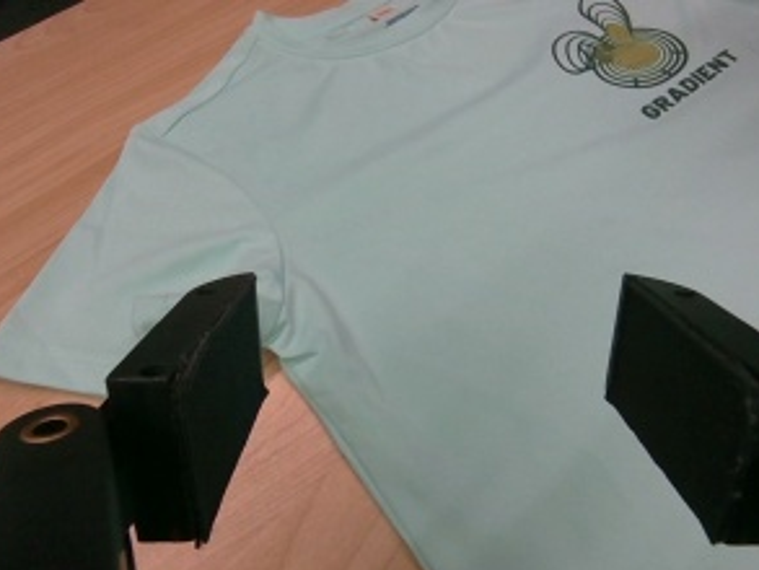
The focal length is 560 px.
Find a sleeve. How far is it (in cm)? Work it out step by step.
Pixel: (172, 231)
Edge pixels: (92, 393), (236, 186)
Size in the image = sqrt((236 - 92)**2 + (393 - 186)**2) = 252 px
Real size ~ 10.9 cm
Depth = focal length * real size / size in the image = 560 * 10.9 / 252 = 24.2 cm
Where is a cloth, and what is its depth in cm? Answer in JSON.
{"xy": [439, 159], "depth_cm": 26.1}
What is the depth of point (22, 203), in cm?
26.6
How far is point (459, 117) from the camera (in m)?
0.274
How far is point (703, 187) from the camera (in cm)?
24.1
